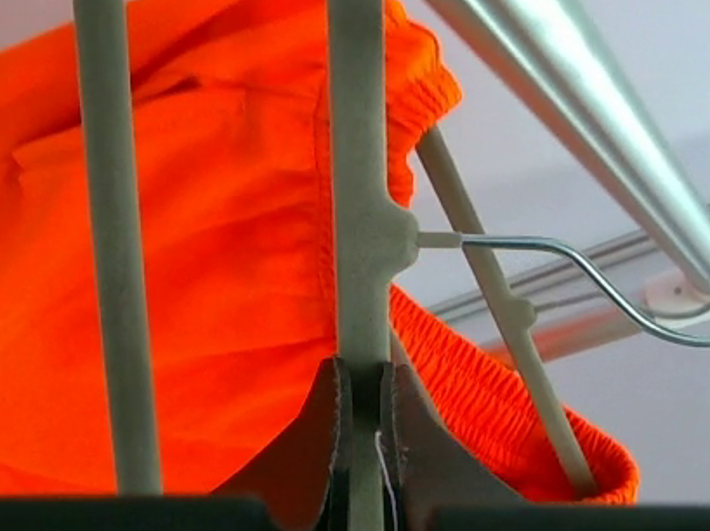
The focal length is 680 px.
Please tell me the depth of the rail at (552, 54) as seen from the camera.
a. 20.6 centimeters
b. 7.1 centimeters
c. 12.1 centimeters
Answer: c.
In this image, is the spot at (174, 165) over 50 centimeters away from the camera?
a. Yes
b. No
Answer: b.
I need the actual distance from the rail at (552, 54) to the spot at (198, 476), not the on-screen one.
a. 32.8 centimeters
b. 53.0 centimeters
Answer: a.
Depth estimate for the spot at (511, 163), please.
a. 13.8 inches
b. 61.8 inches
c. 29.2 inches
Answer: c.
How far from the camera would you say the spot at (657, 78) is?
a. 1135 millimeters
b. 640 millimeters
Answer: b.
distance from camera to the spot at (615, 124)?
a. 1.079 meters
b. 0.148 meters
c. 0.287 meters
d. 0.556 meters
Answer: b.
